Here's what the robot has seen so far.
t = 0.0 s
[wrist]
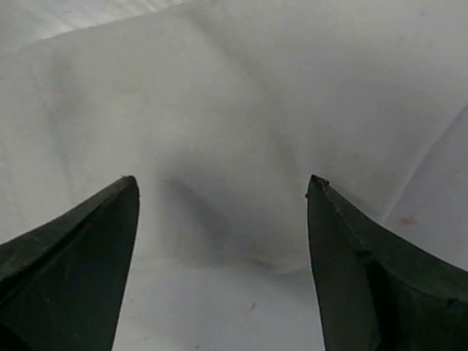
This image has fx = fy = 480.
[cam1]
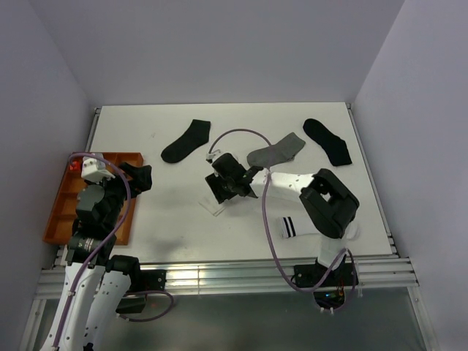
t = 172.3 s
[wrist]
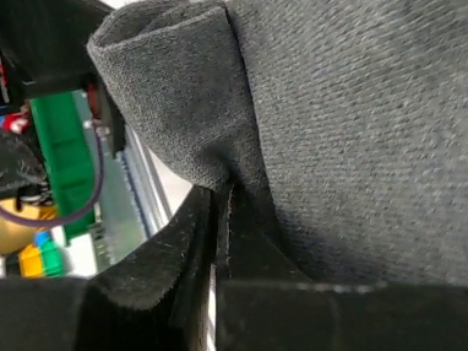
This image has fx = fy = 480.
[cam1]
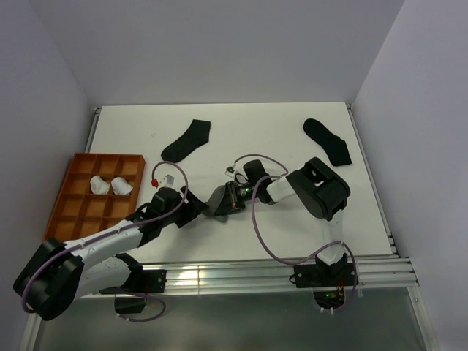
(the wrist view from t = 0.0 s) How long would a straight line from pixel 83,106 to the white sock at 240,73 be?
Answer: 57 mm
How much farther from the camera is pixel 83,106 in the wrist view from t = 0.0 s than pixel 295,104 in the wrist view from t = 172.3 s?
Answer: 59 mm
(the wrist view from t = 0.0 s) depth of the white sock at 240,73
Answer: 160 mm
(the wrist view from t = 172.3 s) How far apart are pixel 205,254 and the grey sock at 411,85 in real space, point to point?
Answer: 46 mm
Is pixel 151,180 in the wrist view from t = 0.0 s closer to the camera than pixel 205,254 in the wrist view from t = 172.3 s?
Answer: no
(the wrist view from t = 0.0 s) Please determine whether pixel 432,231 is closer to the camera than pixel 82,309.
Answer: no
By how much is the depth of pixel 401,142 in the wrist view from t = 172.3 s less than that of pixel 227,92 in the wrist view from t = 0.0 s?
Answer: 79 mm
